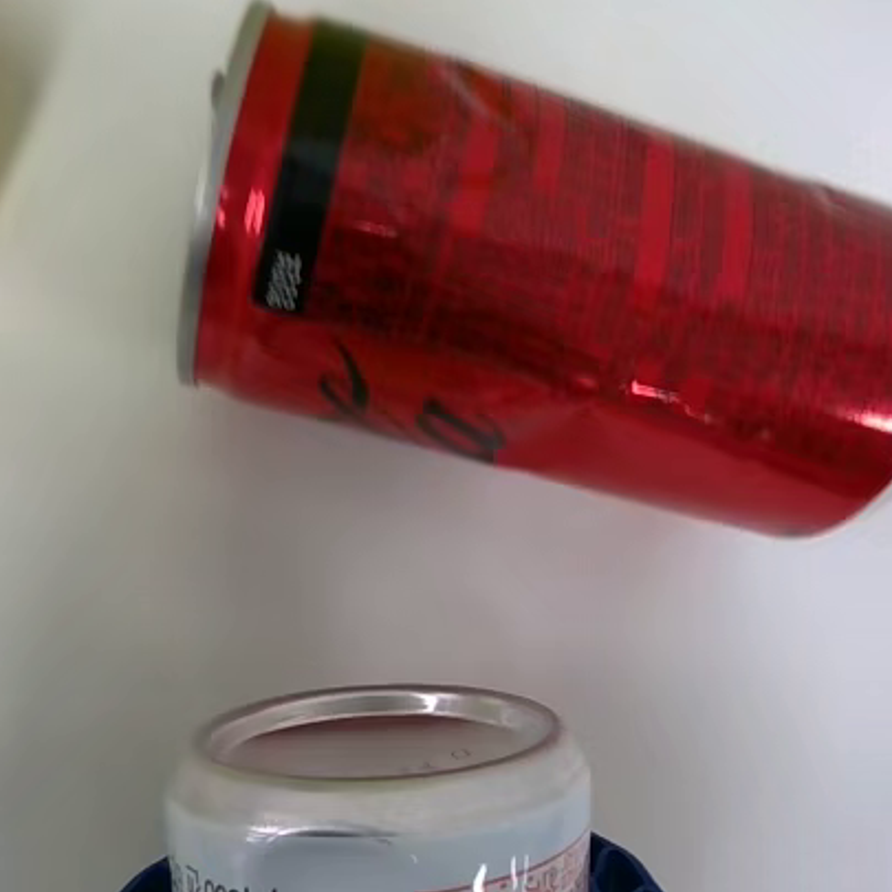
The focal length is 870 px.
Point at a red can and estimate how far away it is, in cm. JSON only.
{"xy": [344, 225], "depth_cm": 10.1}
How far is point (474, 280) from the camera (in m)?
0.105
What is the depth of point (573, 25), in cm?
16.4
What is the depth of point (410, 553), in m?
0.152
